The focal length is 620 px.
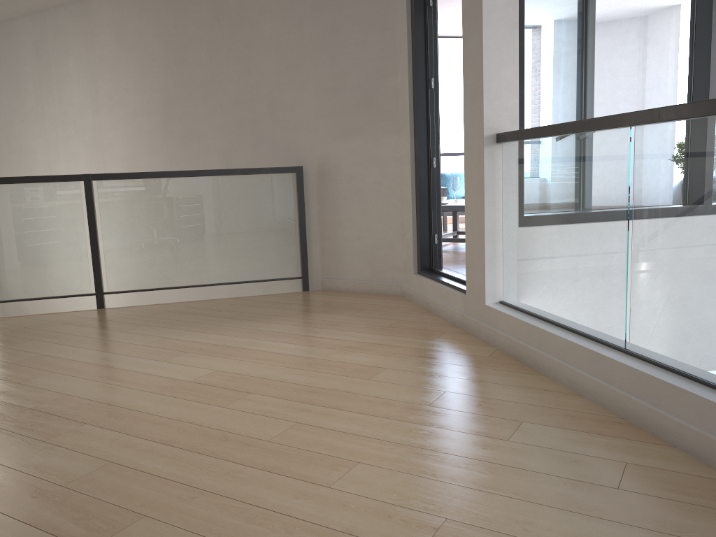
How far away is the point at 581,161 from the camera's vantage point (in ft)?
8.41

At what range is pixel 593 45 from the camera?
3.47 meters

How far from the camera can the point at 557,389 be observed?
258cm

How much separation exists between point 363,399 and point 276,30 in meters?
3.46

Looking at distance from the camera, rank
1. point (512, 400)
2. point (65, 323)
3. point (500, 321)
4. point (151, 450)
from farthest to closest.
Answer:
1. point (65, 323)
2. point (500, 321)
3. point (512, 400)
4. point (151, 450)

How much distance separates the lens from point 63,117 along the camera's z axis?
6.41 meters

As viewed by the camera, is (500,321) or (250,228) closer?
(500,321)

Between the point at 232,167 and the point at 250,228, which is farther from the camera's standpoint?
the point at 232,167

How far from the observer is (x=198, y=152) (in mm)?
5535

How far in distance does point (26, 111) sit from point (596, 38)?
5907 millimetres

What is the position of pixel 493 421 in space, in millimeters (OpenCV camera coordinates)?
(496, 563, 2274)

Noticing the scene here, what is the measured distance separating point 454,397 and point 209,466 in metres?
1.03

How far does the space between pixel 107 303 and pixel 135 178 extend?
7.80ft

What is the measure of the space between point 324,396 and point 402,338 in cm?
95

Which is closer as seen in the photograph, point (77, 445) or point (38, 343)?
point (77, 445)

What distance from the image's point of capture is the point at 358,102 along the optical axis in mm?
4645

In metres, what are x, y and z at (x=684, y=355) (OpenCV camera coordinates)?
(1.10, 0.29, 2.09)

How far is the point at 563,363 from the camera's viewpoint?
2622 mm

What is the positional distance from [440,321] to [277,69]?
2.51m

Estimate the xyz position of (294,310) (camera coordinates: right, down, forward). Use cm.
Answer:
(-44, 29, 433)

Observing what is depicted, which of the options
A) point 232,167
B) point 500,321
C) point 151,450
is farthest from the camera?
point 232,167

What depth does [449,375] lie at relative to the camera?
282cm

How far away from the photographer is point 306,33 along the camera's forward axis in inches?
188
